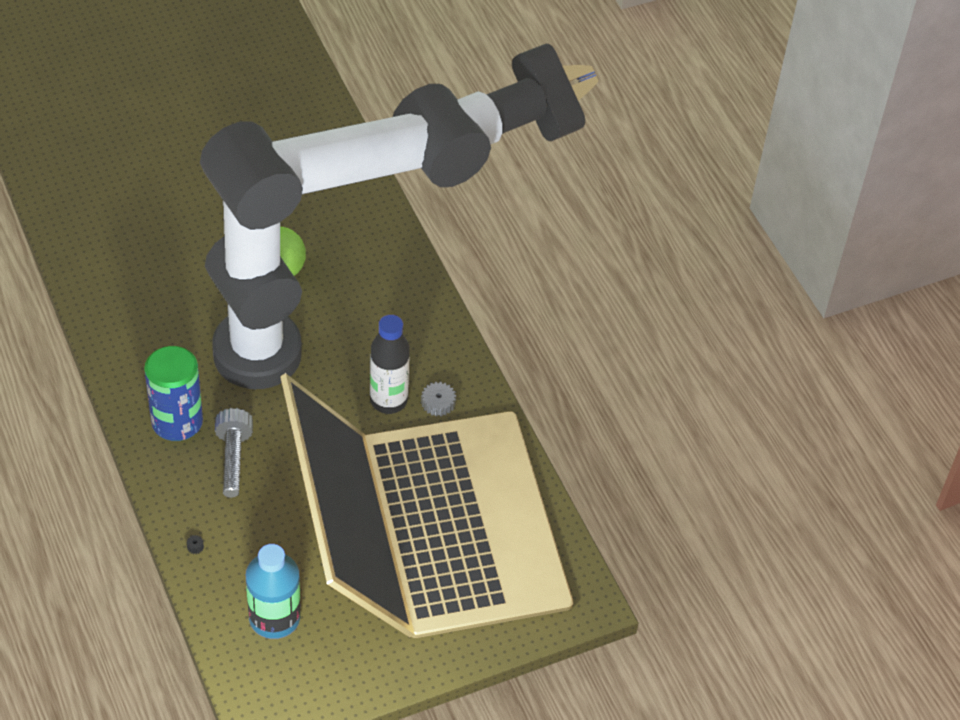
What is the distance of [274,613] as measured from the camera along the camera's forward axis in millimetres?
2437

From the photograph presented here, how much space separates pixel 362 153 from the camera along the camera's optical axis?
8.183 feet

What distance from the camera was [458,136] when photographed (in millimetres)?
2515

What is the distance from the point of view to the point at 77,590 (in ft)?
11.784

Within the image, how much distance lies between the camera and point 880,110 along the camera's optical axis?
3.605 m

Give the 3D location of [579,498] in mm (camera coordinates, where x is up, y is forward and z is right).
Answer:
(-253, 3764, 181)

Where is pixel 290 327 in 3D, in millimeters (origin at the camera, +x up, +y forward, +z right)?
(43, 2732, -251)

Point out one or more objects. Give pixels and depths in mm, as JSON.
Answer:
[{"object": "bolt", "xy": [233, 434], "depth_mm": 2624}, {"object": "gear", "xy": [195, 544], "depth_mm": 2544}]

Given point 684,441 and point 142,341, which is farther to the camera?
point 684,441

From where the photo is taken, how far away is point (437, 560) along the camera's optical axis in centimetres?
254.8

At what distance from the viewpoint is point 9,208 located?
412.1cm

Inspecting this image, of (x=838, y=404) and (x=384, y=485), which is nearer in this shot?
(x=384, y=485)

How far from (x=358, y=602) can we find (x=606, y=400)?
1.570m

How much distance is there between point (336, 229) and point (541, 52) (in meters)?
0.431

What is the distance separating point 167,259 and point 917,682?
5.101 feet

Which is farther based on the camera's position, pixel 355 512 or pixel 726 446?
pixel 726 446

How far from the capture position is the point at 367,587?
242.2 centimetres

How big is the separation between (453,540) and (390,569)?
9.8cm
